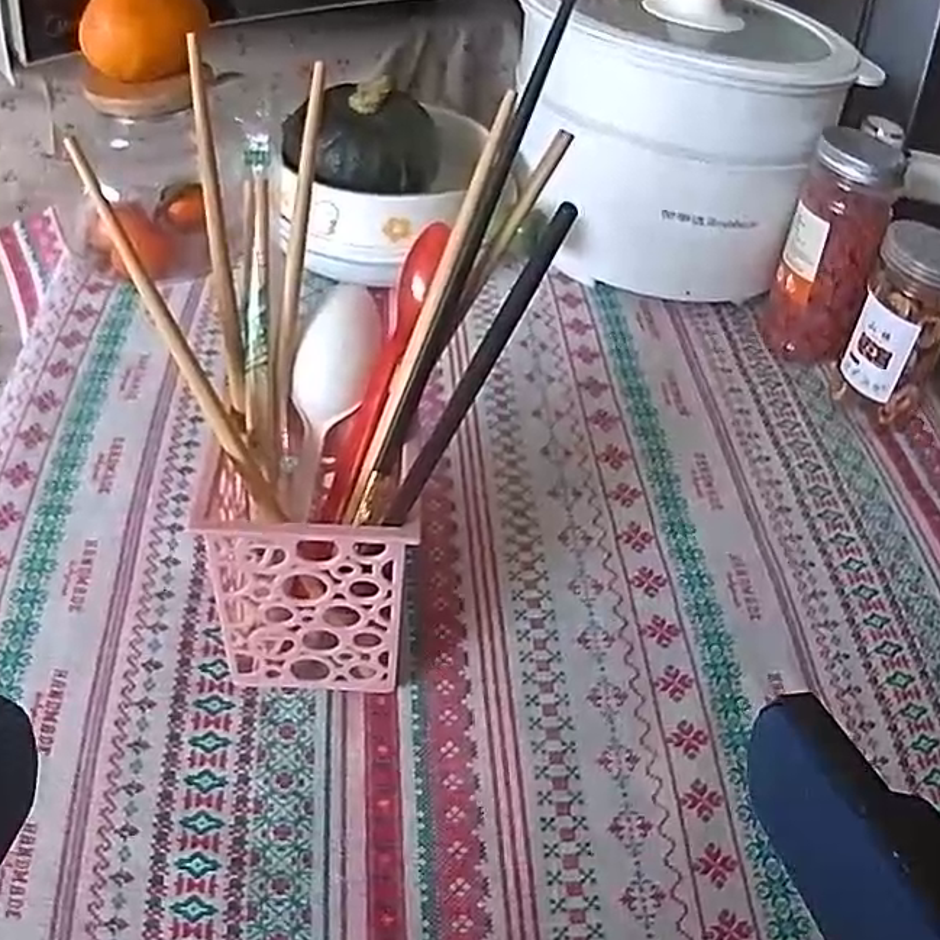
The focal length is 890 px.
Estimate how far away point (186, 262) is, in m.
0.584
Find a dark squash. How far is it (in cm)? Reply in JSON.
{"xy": [380, 144], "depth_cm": 52.8}
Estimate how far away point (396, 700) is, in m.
0.359
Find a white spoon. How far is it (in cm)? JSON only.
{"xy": [339, 346], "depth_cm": 33.5}
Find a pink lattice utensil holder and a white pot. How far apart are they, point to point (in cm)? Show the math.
Pink lattice utensil holder: at (307, 596), depth ≈ 32.1 cm
White pot: at (694, 99), depth ≈ 46.4 cm
Difference across the image ≈ 32.7 cm
Depth difference = 46.4 - 32.1 = 14.3 cm
Straight-line distance = √(difference across the image² + depth difference²) = √(32.7² + 14.3²) = 35.7 cm
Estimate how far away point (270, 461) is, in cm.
33.8
